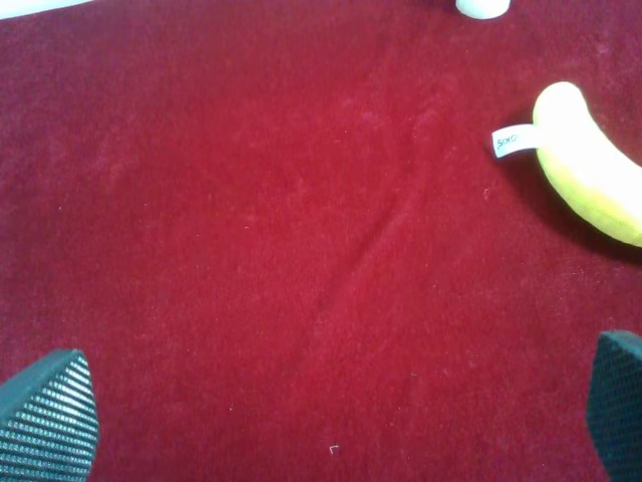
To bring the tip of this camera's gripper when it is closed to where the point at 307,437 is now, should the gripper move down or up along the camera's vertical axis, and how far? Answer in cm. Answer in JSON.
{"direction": "down", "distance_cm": 8.6}

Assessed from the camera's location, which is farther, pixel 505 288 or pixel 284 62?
pixel 284 62

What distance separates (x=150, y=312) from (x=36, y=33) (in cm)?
32.8

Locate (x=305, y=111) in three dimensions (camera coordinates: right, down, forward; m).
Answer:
(-0.016, -0.108, 0.508)

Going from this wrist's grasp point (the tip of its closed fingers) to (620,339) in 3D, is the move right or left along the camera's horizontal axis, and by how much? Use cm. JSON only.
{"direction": "right", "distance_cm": 4.9}

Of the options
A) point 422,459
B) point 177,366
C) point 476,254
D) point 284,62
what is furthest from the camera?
point 284,62

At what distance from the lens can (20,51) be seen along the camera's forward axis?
1.828ft

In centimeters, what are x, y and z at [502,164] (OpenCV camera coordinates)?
(13.6, -6.0, 47.2)

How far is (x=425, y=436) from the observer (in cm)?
35.8

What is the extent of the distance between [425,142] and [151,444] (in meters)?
0.296

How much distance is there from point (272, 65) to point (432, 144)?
162 millimetres

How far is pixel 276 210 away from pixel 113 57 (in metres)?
0.229

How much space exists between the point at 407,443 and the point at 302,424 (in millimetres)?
62

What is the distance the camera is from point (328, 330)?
397 millimetres

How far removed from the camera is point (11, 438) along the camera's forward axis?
9.2 cm

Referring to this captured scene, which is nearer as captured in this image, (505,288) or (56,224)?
(505,288)

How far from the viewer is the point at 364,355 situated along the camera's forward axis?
1.268 ft

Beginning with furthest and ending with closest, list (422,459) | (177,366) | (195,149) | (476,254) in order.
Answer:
1. (195,149)
2. (476,254)
3. (177,366)
4. (422,459)

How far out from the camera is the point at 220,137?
0.494m

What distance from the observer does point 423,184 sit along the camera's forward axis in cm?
46.3

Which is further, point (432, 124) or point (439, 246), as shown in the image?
point (432, 124)

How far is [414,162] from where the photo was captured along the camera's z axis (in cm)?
47.5

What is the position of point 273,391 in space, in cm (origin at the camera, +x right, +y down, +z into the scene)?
(-3.1, 9.1, 37.5)

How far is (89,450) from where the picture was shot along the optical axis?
11.8cm

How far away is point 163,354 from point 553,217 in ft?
0.939

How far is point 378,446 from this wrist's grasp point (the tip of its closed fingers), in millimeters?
254

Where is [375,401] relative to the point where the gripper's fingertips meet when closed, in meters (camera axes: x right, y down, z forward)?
(0.027, 0.068, 0.250)
